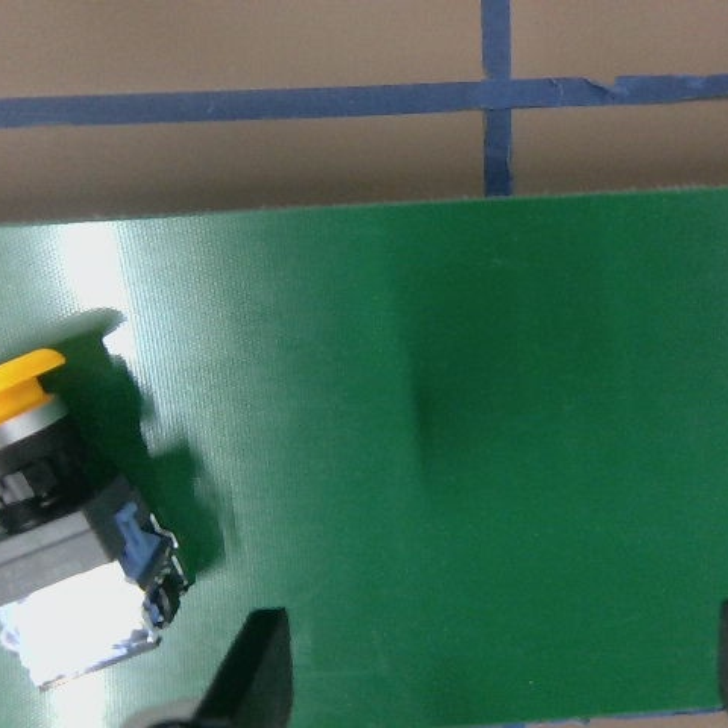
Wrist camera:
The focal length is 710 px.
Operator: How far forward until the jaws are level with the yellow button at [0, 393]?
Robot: 1.9 cm more.
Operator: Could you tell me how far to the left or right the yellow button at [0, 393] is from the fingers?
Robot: That's 12.2 cm to the left.
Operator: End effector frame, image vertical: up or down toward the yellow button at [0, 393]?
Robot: It's up.
